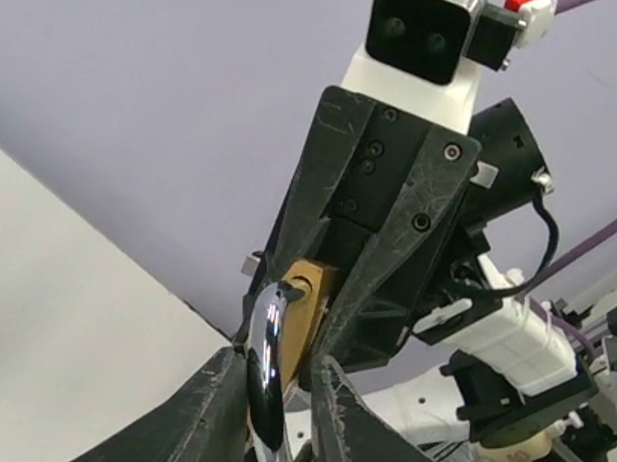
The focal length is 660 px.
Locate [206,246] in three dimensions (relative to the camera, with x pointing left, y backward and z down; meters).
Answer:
(0.138, -0.894, 0.022)

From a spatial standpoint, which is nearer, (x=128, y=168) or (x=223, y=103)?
(x=223, y=103)

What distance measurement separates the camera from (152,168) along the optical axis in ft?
2.823

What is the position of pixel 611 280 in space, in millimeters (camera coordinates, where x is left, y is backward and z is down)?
(-389, -842, 65)

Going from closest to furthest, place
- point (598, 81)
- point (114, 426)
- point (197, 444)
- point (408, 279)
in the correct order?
1. point (197, 444)
2. point (408, 279)
3. point (114, 426)
4. point (598, 81)

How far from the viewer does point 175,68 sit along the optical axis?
79.4 centimetres

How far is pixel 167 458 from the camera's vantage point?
8.2 centimetres

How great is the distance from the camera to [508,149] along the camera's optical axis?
34.0 centimetres

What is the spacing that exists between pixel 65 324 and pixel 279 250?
1.867 ft

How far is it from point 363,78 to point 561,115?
55.4cm

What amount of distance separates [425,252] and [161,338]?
0.609 metres

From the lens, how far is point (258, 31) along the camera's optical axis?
2.467 feet

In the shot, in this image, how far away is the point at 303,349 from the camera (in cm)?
20.7

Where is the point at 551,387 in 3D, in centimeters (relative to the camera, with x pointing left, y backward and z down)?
(-20.6, -55.0, 13.3)

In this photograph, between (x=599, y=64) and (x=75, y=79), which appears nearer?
(x=599, y=64)

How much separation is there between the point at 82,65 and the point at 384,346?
2.205 feet

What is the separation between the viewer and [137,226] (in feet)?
2.972

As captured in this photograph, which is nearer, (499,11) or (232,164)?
(499,11)

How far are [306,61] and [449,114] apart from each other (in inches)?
19.69

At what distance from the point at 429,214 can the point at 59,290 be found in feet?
2.015

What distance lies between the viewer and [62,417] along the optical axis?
0.659 m

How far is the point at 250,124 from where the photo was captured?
80.4 centimetres

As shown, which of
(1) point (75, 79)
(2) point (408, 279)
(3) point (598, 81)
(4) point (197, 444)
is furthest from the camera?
(1) point (75, 79)
